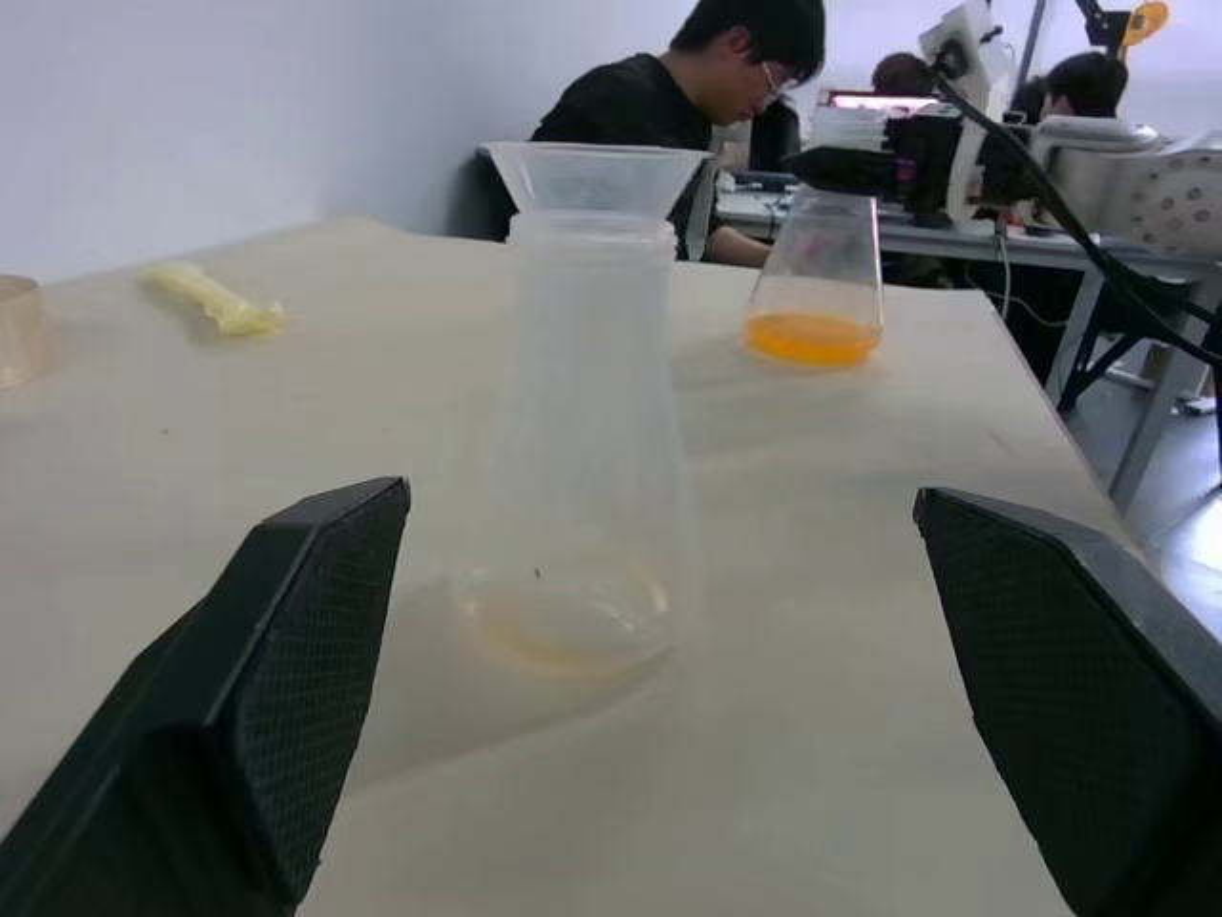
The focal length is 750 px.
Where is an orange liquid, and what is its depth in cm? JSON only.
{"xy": [795, 339], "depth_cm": 49.5}
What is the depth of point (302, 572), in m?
0.07
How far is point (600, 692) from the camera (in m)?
0.21
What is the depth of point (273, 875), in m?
0.06
